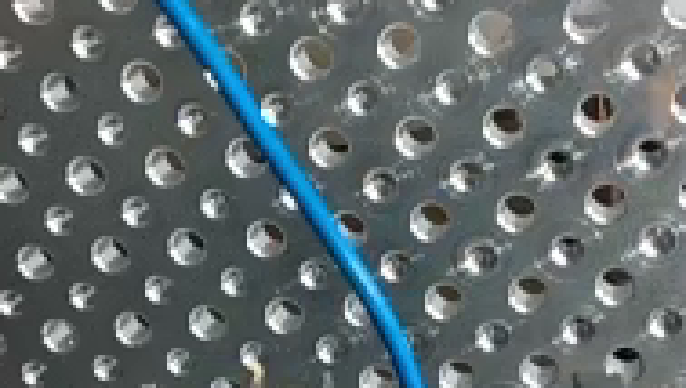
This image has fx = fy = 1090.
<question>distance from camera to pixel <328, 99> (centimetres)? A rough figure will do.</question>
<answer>25</answer>
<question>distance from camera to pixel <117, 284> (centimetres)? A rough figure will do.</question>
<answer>27</answer>
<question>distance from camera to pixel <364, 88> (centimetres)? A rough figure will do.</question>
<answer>24</answer>
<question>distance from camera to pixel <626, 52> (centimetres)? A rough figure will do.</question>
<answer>23</answer>
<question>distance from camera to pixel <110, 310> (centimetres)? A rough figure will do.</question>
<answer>28</answer>
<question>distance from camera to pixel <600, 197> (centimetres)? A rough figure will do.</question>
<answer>24</answer>
